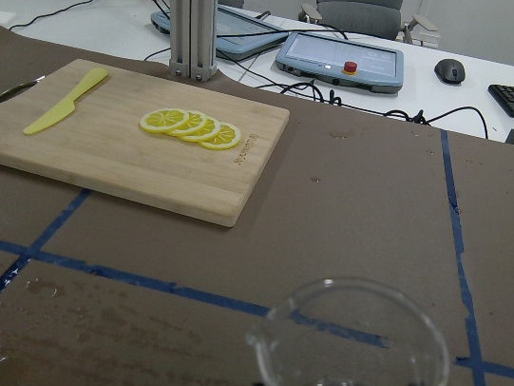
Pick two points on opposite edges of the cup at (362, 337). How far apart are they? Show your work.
True span: about 16.6 cm
Edge pixels: (247, 337), (442, 337)
Span in the image = 442 - 247 = 195 px
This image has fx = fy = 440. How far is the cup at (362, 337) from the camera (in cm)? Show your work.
Distance from the camera = focal length * true span / span in the image = 440 * 16.6 / 195 = 37.5 cm
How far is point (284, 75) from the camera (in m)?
0.993
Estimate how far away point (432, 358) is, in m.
0.358
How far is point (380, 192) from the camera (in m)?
0.534
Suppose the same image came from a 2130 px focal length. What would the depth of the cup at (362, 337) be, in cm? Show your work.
Distance from the camera = focal length * true span / span in the image = 2130 * 16.6 / 195 = 181.3 cm
